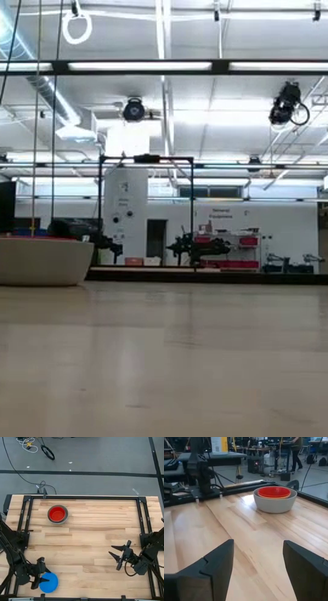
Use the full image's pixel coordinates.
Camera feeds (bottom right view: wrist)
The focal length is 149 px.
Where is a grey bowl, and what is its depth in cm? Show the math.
Location: (275, 501)
Opposite edges: (254, 500), (294, 501)
Span in pixels = √((294 - 254)² + (501 - 500)²) = 40 px
Real span ≈ 13.9 cm
Distance = focal length × real span / span in pixels = 149 × 13.9 / 40 = 51.8 cm
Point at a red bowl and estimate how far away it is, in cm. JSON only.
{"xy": [274, 491], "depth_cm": 59.3}
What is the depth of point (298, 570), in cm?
8.1
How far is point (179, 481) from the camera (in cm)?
95.8
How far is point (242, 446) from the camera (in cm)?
509.7
